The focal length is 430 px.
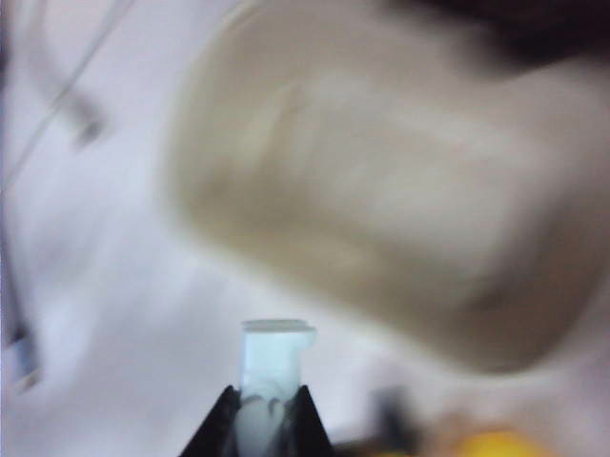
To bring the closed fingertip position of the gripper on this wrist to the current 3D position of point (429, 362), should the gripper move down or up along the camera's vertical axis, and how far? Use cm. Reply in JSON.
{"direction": "down", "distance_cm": 2.6}

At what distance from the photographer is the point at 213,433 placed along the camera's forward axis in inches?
3.12

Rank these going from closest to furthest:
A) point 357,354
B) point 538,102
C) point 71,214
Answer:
point 538,102 < point 357,354 < point 71,214

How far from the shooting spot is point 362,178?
212 millimetres

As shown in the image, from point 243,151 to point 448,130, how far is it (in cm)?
10.2

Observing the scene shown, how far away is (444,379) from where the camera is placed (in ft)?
0.664

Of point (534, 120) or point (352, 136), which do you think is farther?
point (352, 136)

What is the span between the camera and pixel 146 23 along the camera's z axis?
24.2 centimetres

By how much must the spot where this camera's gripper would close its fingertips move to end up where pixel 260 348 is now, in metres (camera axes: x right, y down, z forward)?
(-0.003, -0.007, 0.011)

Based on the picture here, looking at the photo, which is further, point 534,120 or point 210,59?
point 210,59

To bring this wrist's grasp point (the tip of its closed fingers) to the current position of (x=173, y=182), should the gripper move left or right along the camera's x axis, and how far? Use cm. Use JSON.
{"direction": "left", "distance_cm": 6.6}

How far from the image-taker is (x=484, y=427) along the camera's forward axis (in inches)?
7.80

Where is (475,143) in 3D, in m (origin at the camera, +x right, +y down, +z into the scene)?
(0.074, -0.038, 0.196)

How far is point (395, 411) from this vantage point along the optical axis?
0.207 meters

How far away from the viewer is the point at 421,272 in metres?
0.205

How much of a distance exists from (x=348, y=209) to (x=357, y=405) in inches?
3.75

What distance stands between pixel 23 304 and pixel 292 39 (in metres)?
0.218

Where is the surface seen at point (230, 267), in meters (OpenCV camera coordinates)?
(-0.042, 0.021, 0.228)

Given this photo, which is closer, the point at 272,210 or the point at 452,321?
the point at 452,321

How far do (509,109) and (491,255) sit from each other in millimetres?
64

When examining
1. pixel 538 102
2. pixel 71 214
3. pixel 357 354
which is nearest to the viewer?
pixel 538 102

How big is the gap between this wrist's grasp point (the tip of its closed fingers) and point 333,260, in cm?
12.3

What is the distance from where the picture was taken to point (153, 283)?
23.8 centimetres

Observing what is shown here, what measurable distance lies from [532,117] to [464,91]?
0.098 feet

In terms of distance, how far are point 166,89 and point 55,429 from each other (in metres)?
0.205

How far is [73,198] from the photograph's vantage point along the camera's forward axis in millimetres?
252

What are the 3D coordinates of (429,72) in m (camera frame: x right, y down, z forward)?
(0.048, -0.062, 0.176)
